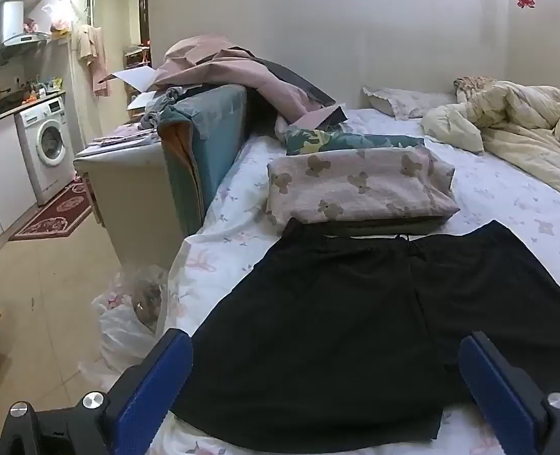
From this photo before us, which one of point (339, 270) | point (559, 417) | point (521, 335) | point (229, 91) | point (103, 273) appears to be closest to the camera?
point (559, 417)

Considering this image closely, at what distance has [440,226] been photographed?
52.3 cm

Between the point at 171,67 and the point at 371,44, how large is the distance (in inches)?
39.40

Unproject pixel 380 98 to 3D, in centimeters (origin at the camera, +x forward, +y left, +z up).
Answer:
(139.0, -47.0, 64.1)

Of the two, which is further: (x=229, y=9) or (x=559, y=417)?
(x=229, y=9)

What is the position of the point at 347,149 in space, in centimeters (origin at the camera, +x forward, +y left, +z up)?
(55.3, -12.1, 14.3)

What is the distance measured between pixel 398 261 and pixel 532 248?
0.917 ft

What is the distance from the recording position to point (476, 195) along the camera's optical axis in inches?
23.24

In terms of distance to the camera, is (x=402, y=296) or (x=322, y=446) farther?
(x=402, y=296)

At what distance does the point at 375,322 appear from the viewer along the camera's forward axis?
0.33 meters

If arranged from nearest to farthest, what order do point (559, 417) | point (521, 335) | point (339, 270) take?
point (559, 417) < point (521, 335) < point (339, 270)

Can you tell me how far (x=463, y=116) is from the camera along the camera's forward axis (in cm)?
93.5

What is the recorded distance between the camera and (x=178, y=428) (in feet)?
0.74

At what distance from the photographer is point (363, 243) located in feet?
1.55

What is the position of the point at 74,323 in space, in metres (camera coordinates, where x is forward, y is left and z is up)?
(0.974, 0.804, -0.344)

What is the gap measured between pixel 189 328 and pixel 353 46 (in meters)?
1.56

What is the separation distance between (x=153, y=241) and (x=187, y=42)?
1.06 meters

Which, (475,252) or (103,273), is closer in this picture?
(475,252)

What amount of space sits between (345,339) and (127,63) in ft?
11.82

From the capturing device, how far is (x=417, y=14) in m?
1.26

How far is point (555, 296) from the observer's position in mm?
321

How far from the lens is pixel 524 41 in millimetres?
1089

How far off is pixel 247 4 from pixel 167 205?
1.22 m
